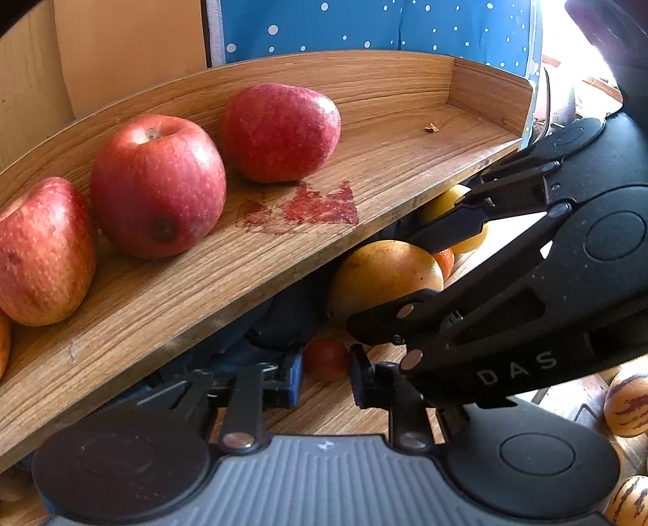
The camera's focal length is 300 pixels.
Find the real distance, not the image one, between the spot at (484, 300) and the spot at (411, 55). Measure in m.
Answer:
0.271 m.
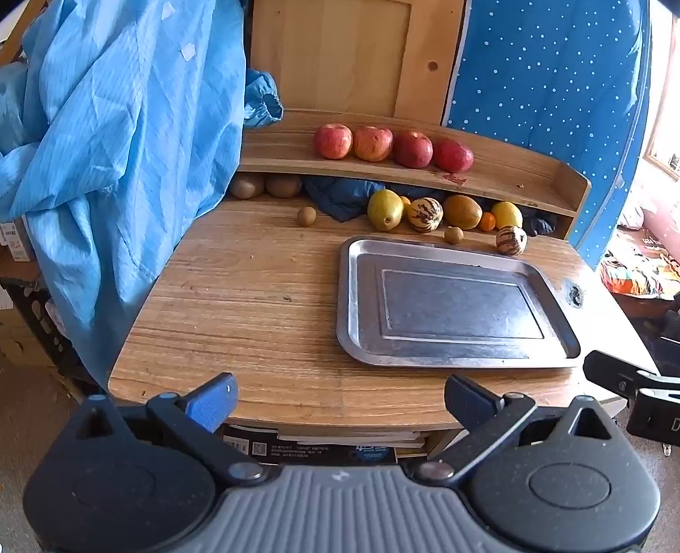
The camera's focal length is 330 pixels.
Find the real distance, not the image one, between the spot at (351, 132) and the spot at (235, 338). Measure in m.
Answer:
0.411 m.
